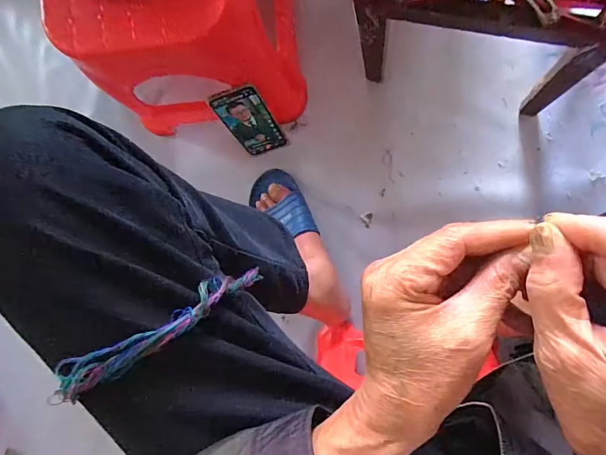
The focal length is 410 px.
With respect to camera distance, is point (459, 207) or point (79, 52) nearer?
point (79, 52)

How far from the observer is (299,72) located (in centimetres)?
71.4

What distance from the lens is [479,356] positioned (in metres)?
0.201

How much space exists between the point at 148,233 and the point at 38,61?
766 millimetres

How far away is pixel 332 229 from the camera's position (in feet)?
2.390

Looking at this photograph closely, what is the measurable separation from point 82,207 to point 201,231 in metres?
0.109

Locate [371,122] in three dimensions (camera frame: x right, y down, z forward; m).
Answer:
(0.124, -0.186, 0.725)

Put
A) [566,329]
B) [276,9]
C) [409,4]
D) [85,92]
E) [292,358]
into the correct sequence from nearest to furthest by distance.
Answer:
1. [566,329]
2. [292,358]
3. [409,4]
4. [276,9]
5. [85,92]

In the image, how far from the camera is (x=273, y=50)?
0.640 metres

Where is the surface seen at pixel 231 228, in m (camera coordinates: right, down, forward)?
(-0.070, 0.002, 0.420)

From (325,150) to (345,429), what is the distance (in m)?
0.560

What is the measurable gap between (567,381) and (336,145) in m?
0.598

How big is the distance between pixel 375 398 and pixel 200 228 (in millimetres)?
210

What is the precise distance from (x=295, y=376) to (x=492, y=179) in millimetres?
515

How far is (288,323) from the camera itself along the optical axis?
2.524 ft

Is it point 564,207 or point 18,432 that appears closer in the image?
point 564,207

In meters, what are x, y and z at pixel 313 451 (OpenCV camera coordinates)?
(0.007, 0.134, 0.244)

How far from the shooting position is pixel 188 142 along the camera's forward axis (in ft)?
2.638

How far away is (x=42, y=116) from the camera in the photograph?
0.277m

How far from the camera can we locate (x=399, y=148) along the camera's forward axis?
72.0cm

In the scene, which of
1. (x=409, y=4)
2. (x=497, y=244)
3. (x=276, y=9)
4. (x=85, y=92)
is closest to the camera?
(x=497, y=244)

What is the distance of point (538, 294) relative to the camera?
0.191 m

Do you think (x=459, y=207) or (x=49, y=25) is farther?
(x=459, y=207)
